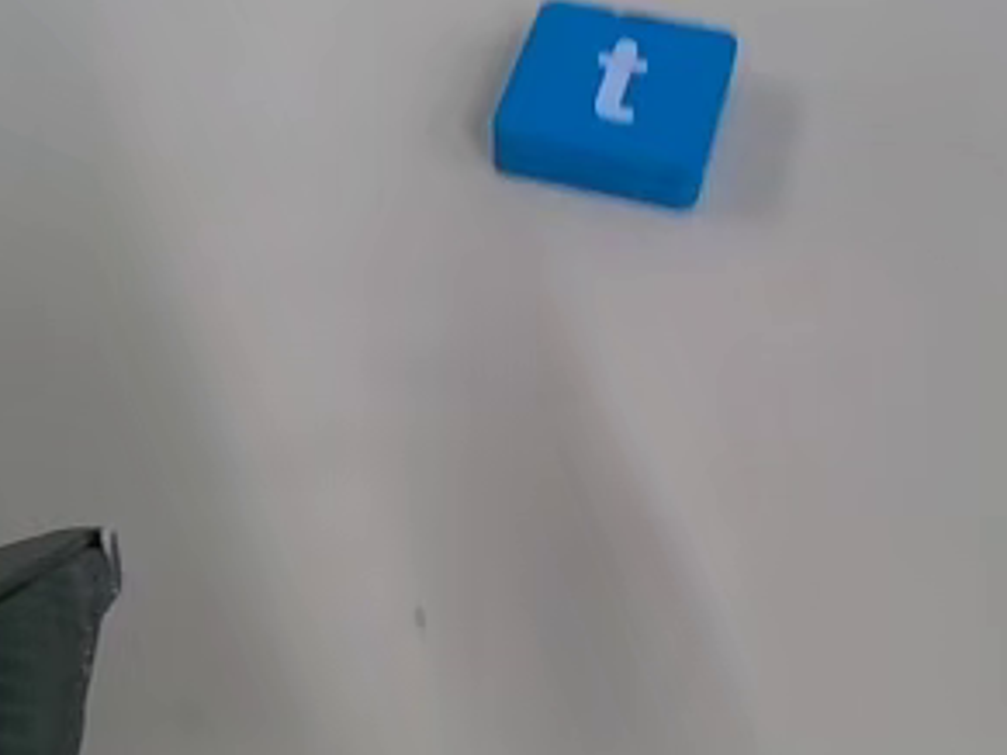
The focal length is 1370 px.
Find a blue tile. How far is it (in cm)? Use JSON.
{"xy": [617, 95], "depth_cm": 19.7}
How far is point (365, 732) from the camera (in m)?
0.163
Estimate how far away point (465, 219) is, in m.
0.204
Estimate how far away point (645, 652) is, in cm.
16.8
